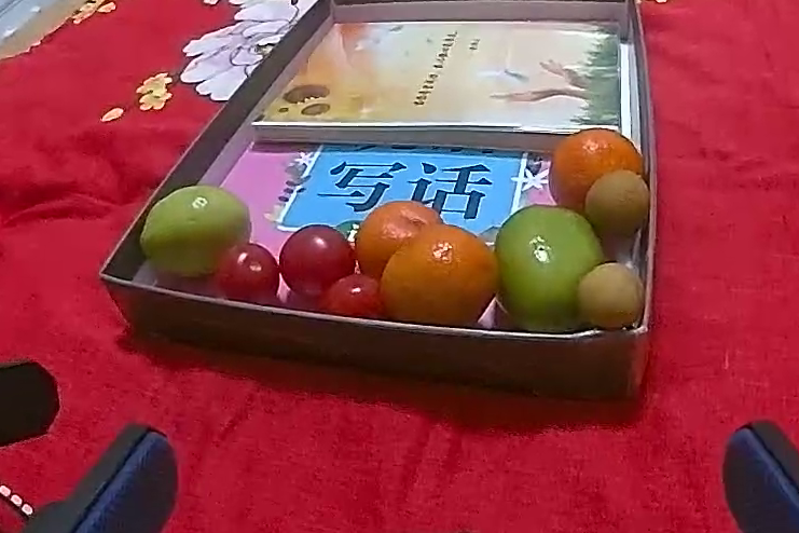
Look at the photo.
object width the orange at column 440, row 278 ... 4.0 cm
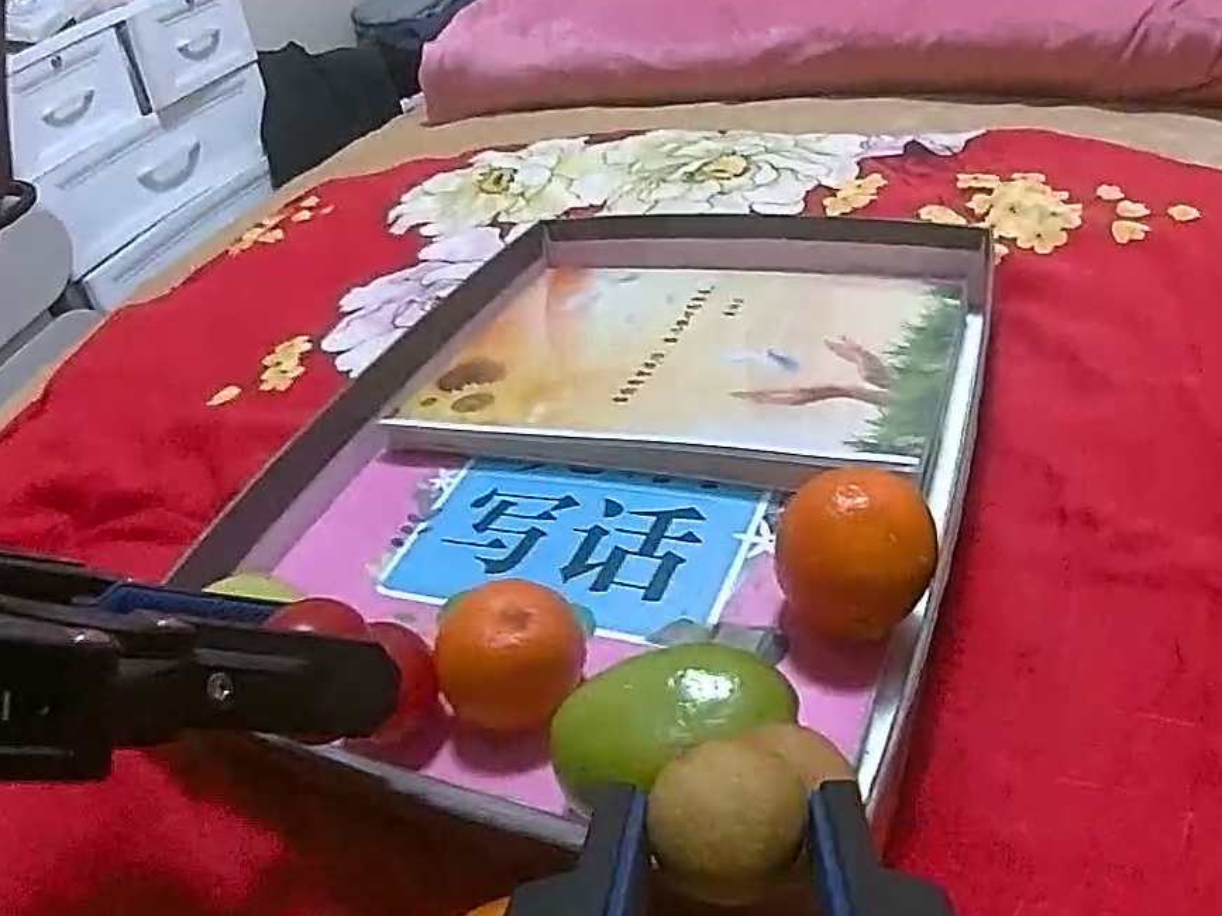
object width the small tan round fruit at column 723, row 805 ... 2.2 cm
